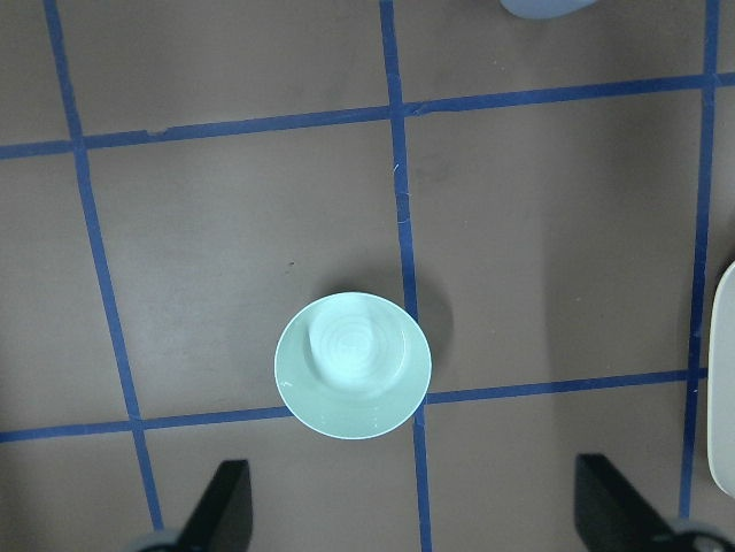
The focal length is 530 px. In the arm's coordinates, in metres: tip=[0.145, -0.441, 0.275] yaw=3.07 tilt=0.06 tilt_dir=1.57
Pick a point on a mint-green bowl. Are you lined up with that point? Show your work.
Mint-green bowl: at (351, 363)
Spot straight below the gripper: (384, 297)
Offset right in the picture ≈ -0.027 m
Offset up in the picture ≈ -0.065 m
Picture right, in the arm's axes = (cos(yaw), sin(yaw)) = (cos(3.07), sin(3.07)) = (-0.997, 0.072)
Picture up, in the arm's axes = (-sin(yaw), cos(yaw)) = (-0.072, -0.997)
Move = offset right * picture right + offset up * picture up = -0.027 * (-0.997, 0.072) + (-0.065) * (-0.072, -0.997) = (0.032, 0.063) m
Target = tip + move = (0.145, -0.441) + (0.032, 0.063) = (0.177, -0.378) m
Length of the move = sqrt(0.032^2 + 0.063^2) = 0.071 m
Lined up (within 0.02 m)? 0.071 >= 0.02, so no
